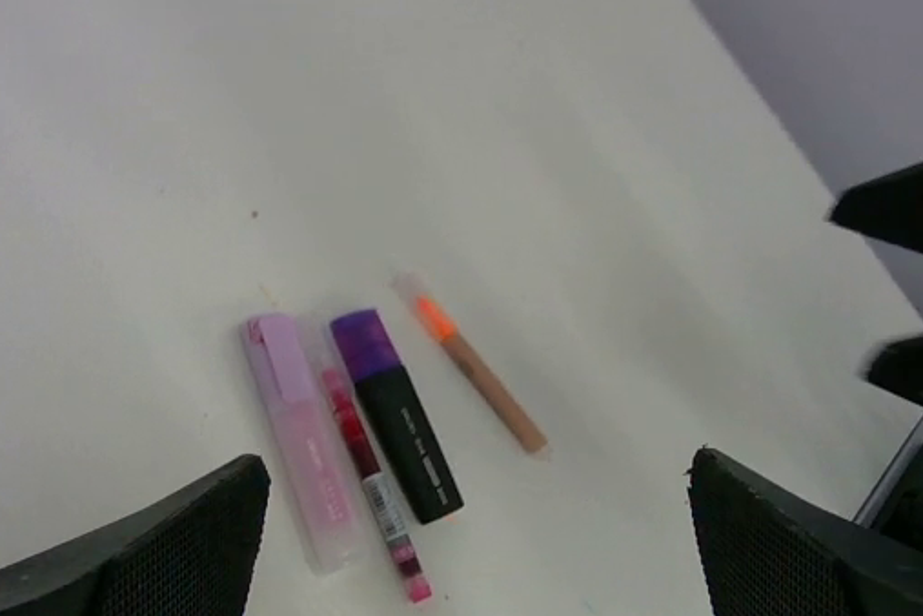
On screen, is the pink pen near (275, 352) positioned down or up compared with the red pen near (375, 485)?
Up
The orange pen near (437, 321) is the destination. Which way should the pink pen near (275, 352) be pushed: left or right?
Right
which way does the red pen near (375, 485) move in the image to get to the lilac cap near (359, 334), up or down?
Up
For the orange pen near (437, 321) to reach the location of the red pen near (375, 485), what distances along the camera's left/right, up/down and forward/back are needed? Answer in millimetres.
Left: 24 mm, down: 77 mm, back: 55 mm
Check this for me: is the lilac cap near (359, 334) wider than 40 mm?
No
width of the pink pen near (275, 352) less than 45 mm?
Yes
